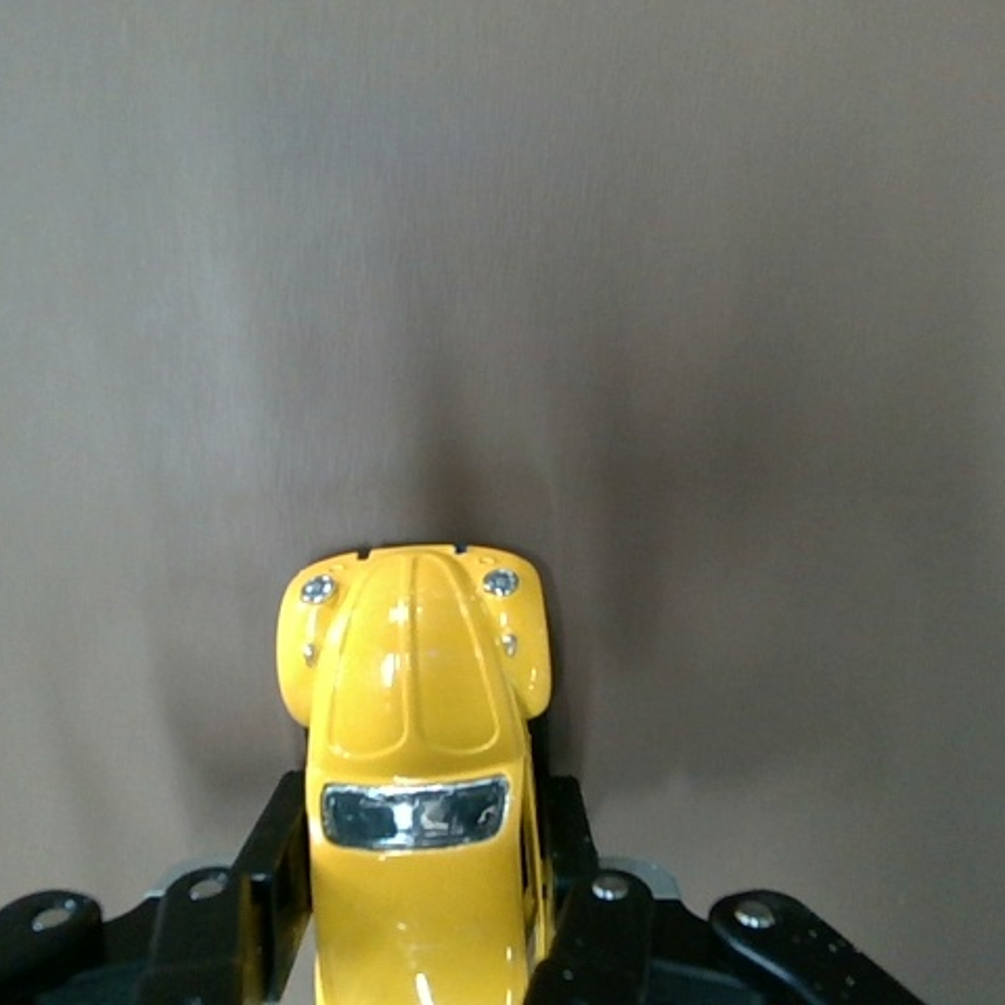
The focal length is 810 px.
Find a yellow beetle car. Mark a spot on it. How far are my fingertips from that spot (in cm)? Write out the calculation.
Where the fingertips would meet: pixel (428, 818), depth ~ 16.4 cm
Yellow beetle car: pixel (415, 675), depth ~ 12.5 cm
Forward = object depth - fingertip depth = 12.5 - 16.4 = -3.9 cm
Right of the fingertips ~ 0.0 cm
Down from the fingertips ~ -3.7 cm
Straight-line distance = sqrt(forward**2 + right**2 + down**2) = sqrt((-3.9)**2 + 0.0**2 + (-3.7)**2) = 5.4 cm
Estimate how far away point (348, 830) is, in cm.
12.1
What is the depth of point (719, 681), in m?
0.155
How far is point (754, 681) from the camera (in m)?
0.155
